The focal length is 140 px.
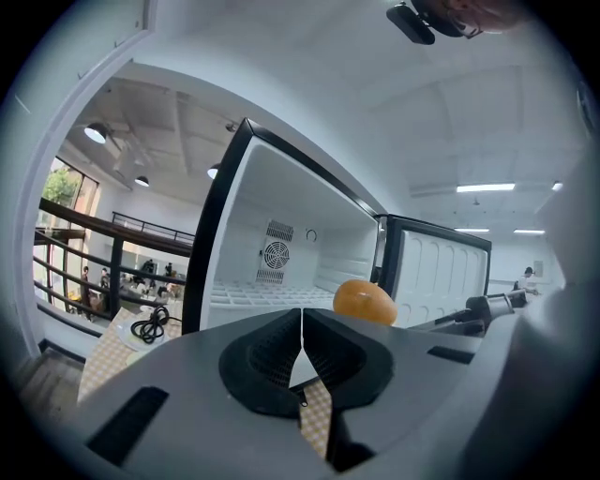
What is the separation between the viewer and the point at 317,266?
516 millimetres

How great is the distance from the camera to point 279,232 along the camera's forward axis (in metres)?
0.429

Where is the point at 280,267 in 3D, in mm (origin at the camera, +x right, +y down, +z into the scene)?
(-63, 87, 430)

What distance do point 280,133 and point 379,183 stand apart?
5.823 feet

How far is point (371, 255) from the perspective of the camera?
373 mm

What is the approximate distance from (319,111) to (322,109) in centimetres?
8.1

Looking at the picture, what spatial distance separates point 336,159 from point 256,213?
1.478m

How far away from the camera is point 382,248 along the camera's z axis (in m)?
0.371

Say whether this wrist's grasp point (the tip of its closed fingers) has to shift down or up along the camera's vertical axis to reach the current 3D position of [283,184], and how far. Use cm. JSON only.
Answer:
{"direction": "up", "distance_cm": 16.4}

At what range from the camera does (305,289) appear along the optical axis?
448mm

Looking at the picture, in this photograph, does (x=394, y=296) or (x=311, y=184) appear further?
(x=394, y=296)

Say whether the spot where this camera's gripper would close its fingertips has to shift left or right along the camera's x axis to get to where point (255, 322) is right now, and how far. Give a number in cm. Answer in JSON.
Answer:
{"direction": "left", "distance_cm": 3.7}

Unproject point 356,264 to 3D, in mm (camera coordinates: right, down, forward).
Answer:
(165, 75, 401)

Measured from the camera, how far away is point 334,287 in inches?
17.40

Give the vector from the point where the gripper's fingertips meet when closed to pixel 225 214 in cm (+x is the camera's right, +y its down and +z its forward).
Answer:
(-9.7, -8.3, 4.4)

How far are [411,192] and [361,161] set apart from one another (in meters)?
2.805

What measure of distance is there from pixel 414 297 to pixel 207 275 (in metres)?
0.462

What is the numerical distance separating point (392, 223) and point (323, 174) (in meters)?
0.243

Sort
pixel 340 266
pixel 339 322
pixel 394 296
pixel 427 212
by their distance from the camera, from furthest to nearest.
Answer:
pixel 427 212 > pixel 340 266 > pixel 394 296 > pixel 339 322

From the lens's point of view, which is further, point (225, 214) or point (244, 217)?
point (244, 217)

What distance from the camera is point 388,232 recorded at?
351 mm

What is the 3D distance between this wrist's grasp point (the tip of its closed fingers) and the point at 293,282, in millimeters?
362

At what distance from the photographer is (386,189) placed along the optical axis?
7.568ft

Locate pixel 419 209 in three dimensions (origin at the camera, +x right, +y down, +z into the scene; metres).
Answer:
(3.834, -0.978, 3.762)

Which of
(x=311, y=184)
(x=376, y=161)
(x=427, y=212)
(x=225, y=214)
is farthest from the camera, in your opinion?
(x=427, y=212)

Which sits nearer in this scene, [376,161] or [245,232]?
[245,232]

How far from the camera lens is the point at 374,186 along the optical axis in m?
2.016
